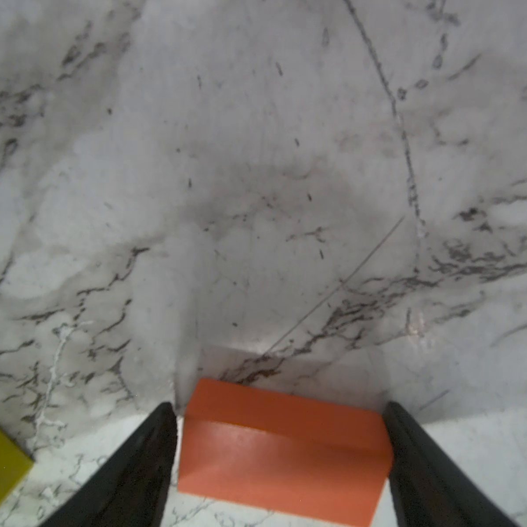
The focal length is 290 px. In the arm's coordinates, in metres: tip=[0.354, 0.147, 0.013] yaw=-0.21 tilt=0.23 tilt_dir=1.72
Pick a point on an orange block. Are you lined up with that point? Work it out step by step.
Orange block: at (276, 451)
Where the gripper would land: (277, 421)
Error right in the picture ~ 0.001 m
Error up in the picture ~ 0.000 m
Picture right, in the arm's axes = (cos(yaw), sin(yaw)) = (cos(-0.21), sin(-0.21)) = (0.978, -0.208)
Picture up, in the arm's axes = (-sin(yaw), cos(yaw)) = (0.208, 0.978)
Move = error right * picture right + error up * picture up = 0.001 * (0.978, -0.208) + 0.000 * (0.208, 0.978) = (0.001, 0.000) m
Goal = tip + move = (0.354, 0.147) + (0.001, 0.000) = (0.355, 0.147) m
Length of the move = sqrt(0.001**2 + 0.000**2) = 0.001 m
Lined up (within 0.02 m)? 0.001 < 0.02, so yes
